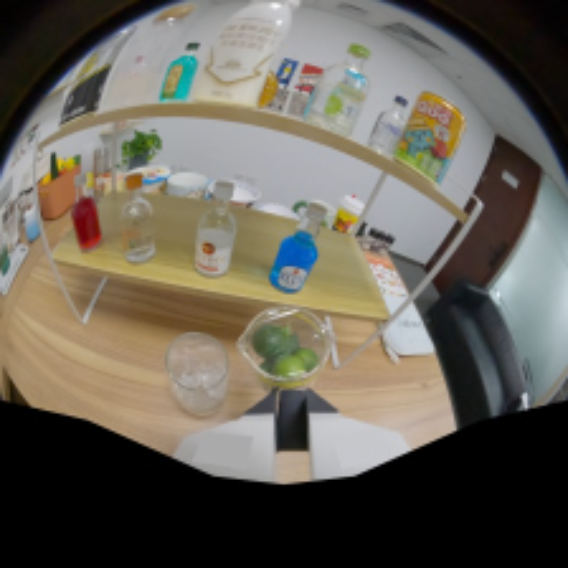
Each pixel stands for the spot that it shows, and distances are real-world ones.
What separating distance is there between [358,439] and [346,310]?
0.196 meters

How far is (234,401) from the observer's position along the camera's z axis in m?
0.286

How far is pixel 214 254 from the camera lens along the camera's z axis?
0.665 ft

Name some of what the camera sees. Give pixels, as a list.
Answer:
- clear glass (199, 371)
- wooden table (102, 368)

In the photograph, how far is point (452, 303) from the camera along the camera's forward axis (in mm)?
1453

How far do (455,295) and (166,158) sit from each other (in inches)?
109.76

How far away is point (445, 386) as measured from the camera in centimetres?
41.3

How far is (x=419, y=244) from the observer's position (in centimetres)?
242.7

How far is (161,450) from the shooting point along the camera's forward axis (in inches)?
7.65

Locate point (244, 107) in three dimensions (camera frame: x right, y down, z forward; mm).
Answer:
(-24, -109, 100)

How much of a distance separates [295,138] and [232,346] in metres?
1.832

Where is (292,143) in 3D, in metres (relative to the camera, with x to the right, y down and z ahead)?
(0.074, -1.215, 1.608)

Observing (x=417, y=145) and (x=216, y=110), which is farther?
(x=417, y=145)

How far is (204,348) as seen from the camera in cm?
22.8

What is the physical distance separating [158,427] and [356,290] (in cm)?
33.5

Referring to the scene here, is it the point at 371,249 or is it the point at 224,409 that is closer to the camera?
the point at 224,409

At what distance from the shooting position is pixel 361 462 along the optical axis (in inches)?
1.99

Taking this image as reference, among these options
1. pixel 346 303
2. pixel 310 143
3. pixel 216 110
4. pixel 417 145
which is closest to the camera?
pixel 216 110
